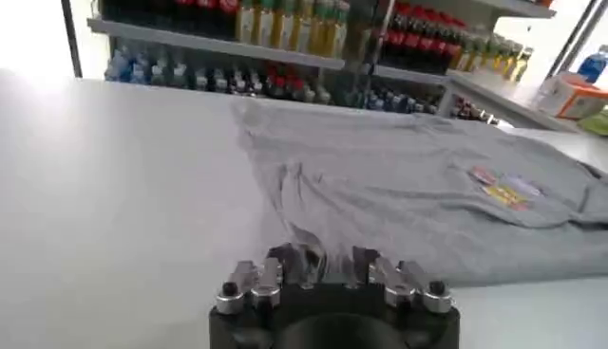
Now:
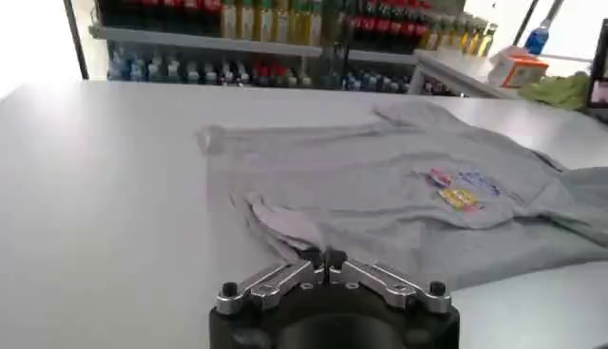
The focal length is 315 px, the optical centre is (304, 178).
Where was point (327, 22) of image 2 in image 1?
[352, 33]
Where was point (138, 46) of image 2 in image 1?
[142, 45]
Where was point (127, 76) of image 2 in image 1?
[127, 77]
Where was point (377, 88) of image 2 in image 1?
[400, 109]
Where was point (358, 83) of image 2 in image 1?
[380, 102]
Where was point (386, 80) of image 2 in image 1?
[410, 100]
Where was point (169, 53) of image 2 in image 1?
[176, 55]
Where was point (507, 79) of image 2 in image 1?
[564, 108]
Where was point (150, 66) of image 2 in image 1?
[154, 68]
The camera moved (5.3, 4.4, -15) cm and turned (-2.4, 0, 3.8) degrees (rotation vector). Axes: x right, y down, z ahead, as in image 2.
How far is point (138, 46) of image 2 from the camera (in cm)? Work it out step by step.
In image 1: (142, 45)
Lens distortion: small
Corrected for the turn = (142, 45) rotated by (2.4, 0, -3.8) degrees = (130, 41)
Disparity in x = 130 - 138 = -8 px, too small to triangulate
Depth ≈ 136.8 cm
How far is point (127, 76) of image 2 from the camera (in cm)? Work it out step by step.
In image 1: (127, 77)
Lens distortion: small
Corrected for the turn = (127, 77) rotated by (2.4, 0, -3.8) degrees = (118, 74)
Disparity in x = 118 - 127 = -9 px, too small to triangulate
Depth ≈ 124.4 cm
